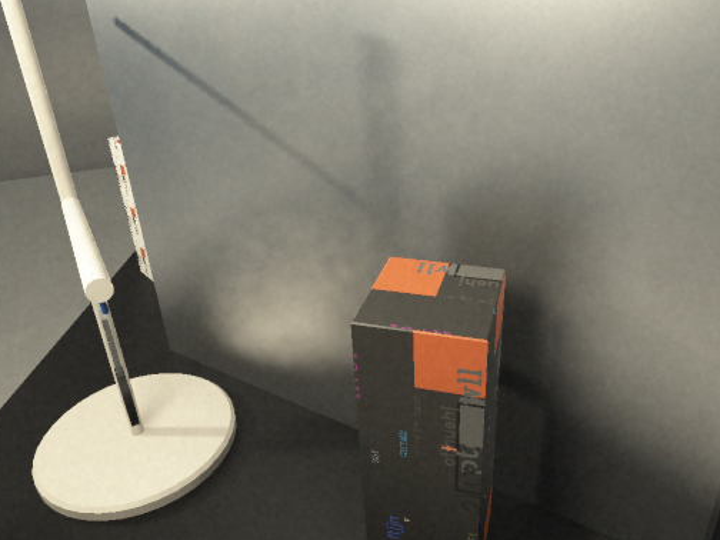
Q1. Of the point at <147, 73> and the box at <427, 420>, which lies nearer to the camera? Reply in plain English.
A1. In the depth comparison of the point at <147, 73> and the box at <427, 420>, the closer one is the box at <427, 420>.

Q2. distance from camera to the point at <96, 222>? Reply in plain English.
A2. The range from the camera to the point at <96, 222> is 276.2 centimetres.

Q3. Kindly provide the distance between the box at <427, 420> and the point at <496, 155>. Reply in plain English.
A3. In the real scene, the box at <427, 420> and the point at <496, 155> are separated by 15.2 centimetres, point to point.

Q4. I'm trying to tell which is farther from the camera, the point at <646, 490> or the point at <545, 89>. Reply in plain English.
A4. Given the point at <646, 490> and the point at <545, 89>, the farther one from the lens is the point at <646, 490>.

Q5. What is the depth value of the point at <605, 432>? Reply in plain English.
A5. The distance from the camera to the point at <605, 432> is 39.3 centimetres.

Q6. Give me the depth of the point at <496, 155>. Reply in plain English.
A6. The camera is separated from the point at <496, 155> by 35.1 centimetres.

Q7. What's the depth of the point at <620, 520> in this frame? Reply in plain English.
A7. The point at <620, 520> sits 41.9 centimetres from the camera.

